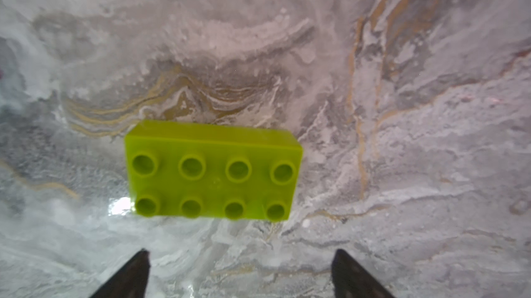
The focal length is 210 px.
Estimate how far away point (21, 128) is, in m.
0.088
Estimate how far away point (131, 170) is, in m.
0.074
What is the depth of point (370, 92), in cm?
9.2
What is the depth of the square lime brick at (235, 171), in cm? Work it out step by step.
Real span: about 6.1 cm
Endpoints: (127, 167), (298, 174)
Span in the image = sqrt((298 - 127)^2 + (174 - 167)^2) = 171 px
Distance = focal length * real span / span in the image = 210 * 6.1 / 171 = 7.5 cm
